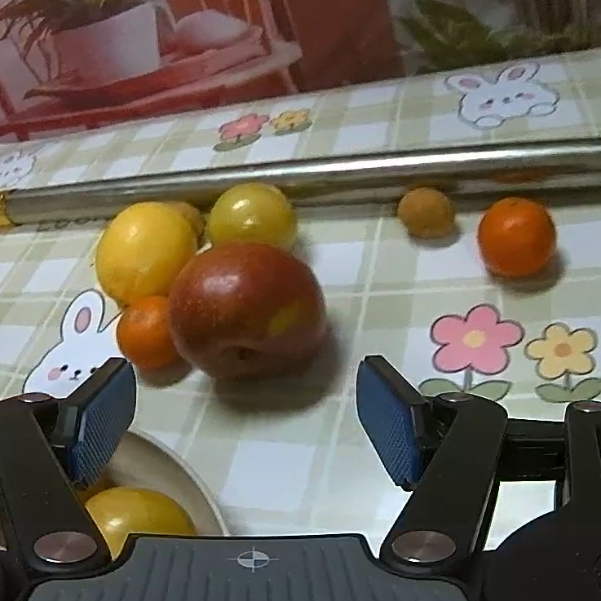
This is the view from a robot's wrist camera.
1. If you rotated the image a half turn, which side of the red apple would the orange at 516,232 be on, right or left?
Left
2. With the camera turned upside down around its lens axis, which side of the red apple would the orange at 516,232 be on, right or left?
Left
